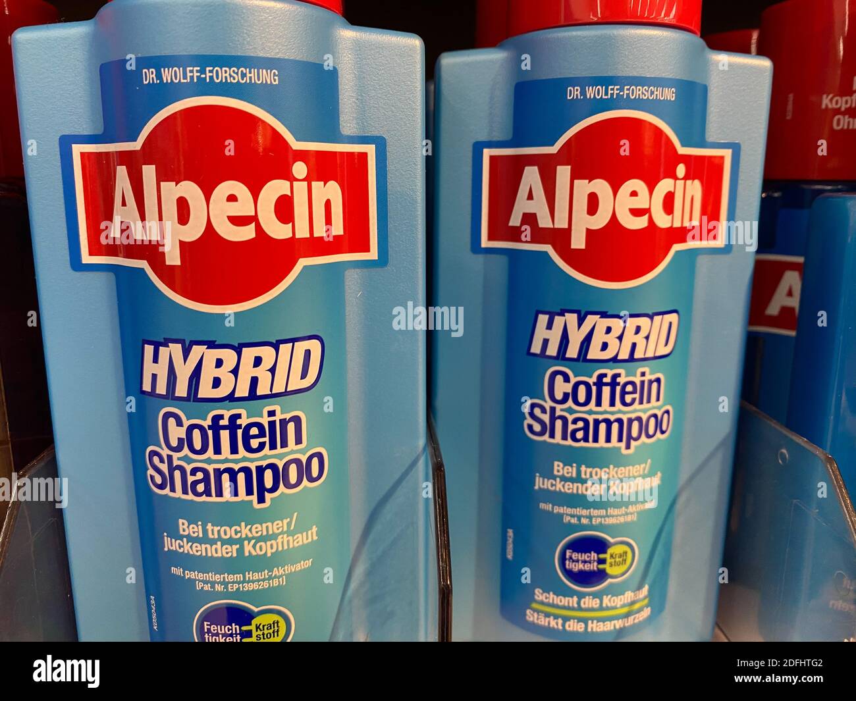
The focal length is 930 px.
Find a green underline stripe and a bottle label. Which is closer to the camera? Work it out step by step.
Green underline stripe: at (589, 613), depth ≈ 22.7 cm
Bottle label: at (231, 330), depth ≈ 18.9 cm
Compare the depths: 18.9 < 22.7
Answer: bottle label
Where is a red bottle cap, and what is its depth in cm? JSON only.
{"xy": [735, 41], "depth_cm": 25.4}
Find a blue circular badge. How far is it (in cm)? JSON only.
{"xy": [242, 623], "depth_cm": 20.2}
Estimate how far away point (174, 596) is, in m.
0.20
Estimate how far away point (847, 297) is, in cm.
22.0
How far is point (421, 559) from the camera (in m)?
0.22
